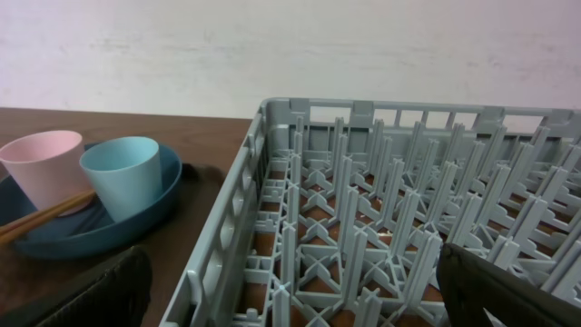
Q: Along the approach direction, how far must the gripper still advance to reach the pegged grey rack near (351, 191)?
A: About 15.7 cm.
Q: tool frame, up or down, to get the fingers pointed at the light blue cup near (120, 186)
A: The gripper should go down.
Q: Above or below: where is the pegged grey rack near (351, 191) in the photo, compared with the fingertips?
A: In the photo, the pegged grey rack near (351, 191) is above the fingertips.
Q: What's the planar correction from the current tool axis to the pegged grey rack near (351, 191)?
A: Move 5.6 cm right and 6.1 cm down.
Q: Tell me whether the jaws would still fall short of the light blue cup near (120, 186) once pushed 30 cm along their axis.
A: no
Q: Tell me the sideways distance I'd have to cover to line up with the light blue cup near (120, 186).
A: 16.7 cm left, approximately.
